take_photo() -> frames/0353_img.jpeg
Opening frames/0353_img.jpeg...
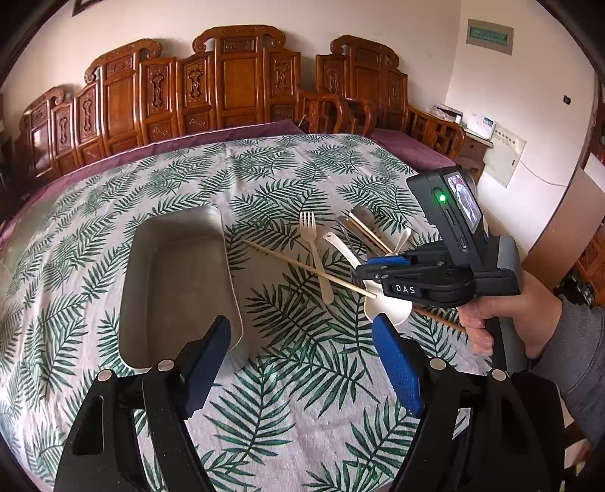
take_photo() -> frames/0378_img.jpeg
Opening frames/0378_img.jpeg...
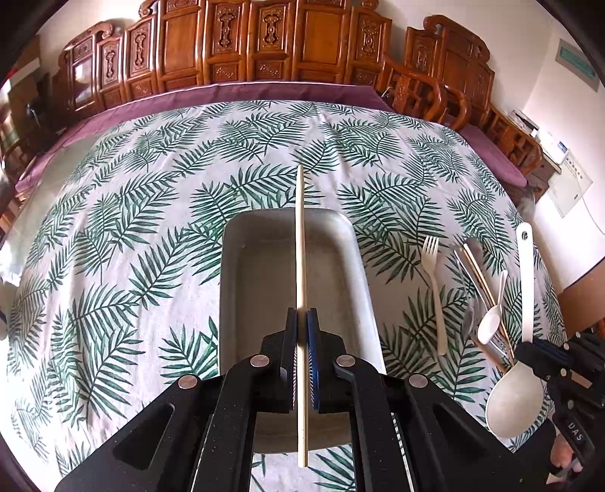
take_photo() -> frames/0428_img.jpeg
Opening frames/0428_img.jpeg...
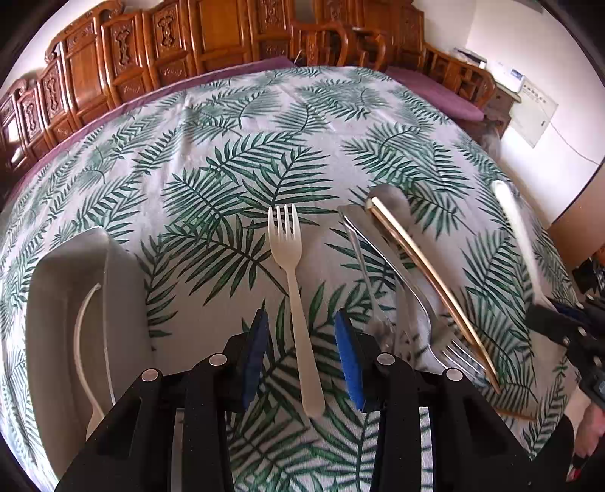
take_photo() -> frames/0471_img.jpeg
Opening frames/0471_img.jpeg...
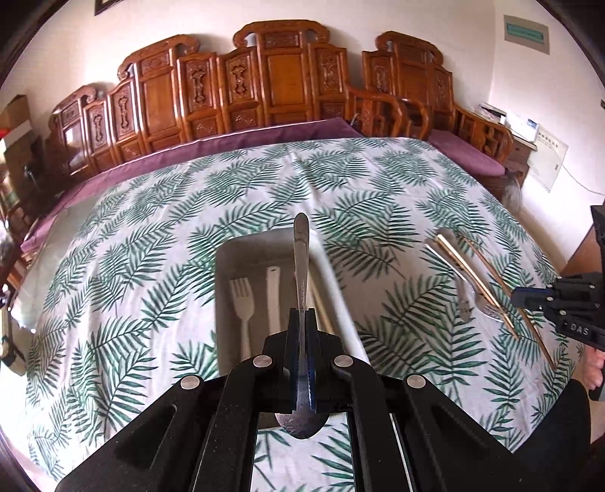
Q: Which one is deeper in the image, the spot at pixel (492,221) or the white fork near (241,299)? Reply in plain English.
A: That's the spot at pixel (492,221).
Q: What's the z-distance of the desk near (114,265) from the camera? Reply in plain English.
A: Somewhere near 0.32 m.
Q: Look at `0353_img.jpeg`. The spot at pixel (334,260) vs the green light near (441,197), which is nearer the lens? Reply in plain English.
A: The green light near (441,197) is closer.
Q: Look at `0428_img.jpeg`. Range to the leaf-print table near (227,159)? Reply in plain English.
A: It's 0.24 m away.
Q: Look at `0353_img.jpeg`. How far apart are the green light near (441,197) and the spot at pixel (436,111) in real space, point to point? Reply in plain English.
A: approx 1.93 m
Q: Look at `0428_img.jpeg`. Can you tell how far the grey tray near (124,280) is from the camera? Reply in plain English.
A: Maybe 0.13 m.
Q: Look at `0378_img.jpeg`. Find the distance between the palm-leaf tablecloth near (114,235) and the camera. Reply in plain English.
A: 0.25 m from the camera.
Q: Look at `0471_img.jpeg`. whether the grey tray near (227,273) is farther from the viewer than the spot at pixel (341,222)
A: no
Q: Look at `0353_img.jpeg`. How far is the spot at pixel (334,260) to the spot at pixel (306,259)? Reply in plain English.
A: Estimated: 0.04 m.
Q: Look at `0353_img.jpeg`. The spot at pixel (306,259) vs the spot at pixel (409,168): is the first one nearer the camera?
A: yes
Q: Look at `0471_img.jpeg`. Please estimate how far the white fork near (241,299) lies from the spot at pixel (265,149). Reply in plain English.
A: Close to 0.47 m.
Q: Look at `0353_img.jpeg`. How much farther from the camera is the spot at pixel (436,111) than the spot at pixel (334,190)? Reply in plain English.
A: By about 0.91 m.
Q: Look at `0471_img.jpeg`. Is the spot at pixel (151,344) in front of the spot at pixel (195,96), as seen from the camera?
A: yes
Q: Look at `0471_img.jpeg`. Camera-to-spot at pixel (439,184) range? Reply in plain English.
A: Somewhere near 0.47 m.
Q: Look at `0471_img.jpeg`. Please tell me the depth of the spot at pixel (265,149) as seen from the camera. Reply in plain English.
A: Estimated at 0.59 m.
